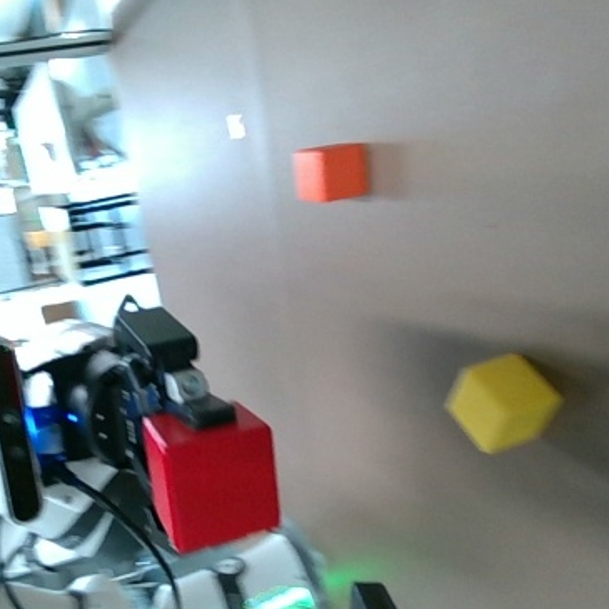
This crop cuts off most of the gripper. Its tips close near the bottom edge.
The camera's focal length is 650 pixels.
(1) Within 3 cm, is the end effector aimed at the red block seen at (211, 474)? Return JSON.
Solution: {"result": true}
(2) Please estimate how far the red block seen at (211, 474) lies ahead of the gripper tips along its pointing axis. In centimetres, please. Round it. Return JSON.
Solution: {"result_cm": 11}
